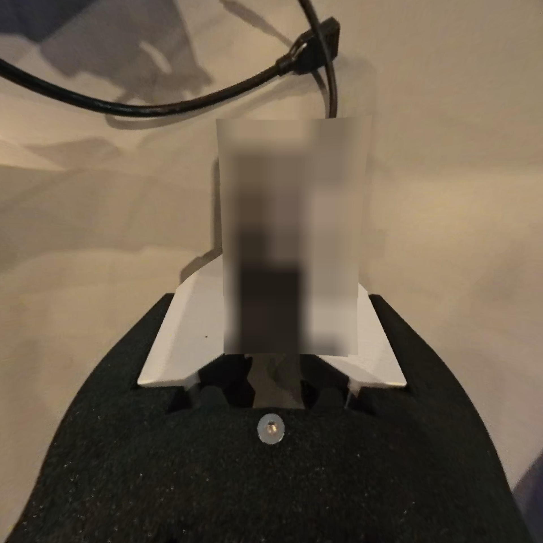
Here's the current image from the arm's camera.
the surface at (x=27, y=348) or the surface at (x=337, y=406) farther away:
The surface at (x=27, y=348).
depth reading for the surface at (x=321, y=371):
6.8cm.
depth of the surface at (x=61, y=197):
14.7cm.
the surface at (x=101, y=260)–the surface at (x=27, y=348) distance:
7.0cm.
